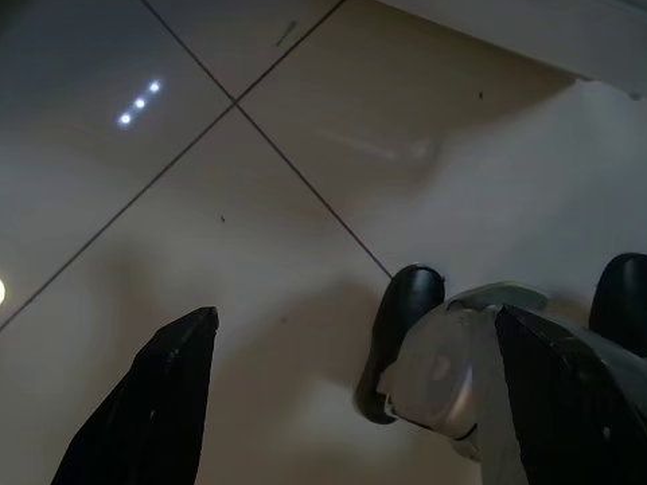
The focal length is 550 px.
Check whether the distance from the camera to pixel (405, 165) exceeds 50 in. No.
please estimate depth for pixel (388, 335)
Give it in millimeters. 599 mm, roughly.
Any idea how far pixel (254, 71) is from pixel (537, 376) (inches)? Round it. approx 22 in
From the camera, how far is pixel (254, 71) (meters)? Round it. Maybe 0.60 m.
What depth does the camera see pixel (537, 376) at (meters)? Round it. I'd estimate 0.09 m.
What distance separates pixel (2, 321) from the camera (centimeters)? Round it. About 62 cm from the camera.
